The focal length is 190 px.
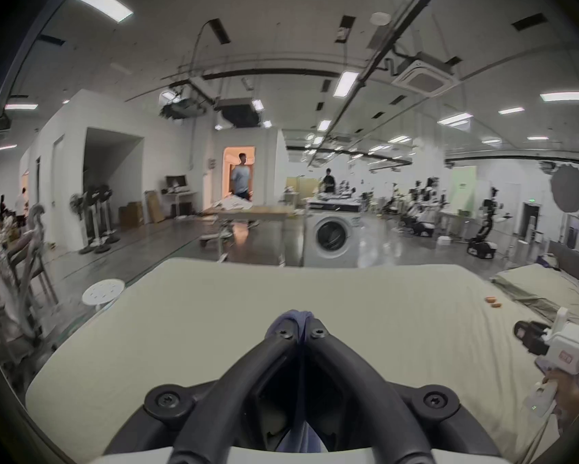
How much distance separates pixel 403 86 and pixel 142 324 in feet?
15.76

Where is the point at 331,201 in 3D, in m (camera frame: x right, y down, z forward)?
(0.466, -0.343, 2.097)

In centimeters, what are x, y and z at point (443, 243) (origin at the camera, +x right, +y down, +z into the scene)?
(360.5, 25.8, 357.1)

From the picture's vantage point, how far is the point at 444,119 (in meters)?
3.74

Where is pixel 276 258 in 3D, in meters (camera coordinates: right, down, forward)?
(-0.186, 0.378, 2.695)

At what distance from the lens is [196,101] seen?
184.49 inches

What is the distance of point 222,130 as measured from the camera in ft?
20.83

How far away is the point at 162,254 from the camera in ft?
8.49

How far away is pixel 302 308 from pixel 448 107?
30.724 ft

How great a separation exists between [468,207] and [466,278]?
470.6 centimetres

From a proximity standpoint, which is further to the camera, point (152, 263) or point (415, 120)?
point (415, 120)

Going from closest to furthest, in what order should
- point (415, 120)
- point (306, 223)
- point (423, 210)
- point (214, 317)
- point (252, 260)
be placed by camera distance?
point (214, 317) → point (306, 223) → point (252, 260) → point (423, 210) → point (415, 120)

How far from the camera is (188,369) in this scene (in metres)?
0.37

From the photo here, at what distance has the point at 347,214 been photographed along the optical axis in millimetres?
2052

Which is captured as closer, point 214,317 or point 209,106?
point 214,317

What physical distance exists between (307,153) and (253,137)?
2.52 m

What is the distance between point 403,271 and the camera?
39.22 inches

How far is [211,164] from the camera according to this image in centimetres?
641.5

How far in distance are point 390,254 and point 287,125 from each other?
752.0cm

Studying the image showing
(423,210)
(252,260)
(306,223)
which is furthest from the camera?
(423,210)

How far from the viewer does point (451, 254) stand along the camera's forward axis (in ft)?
9.67

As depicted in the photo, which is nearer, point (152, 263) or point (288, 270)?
point (288, 270)

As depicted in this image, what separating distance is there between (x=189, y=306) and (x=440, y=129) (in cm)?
874.6
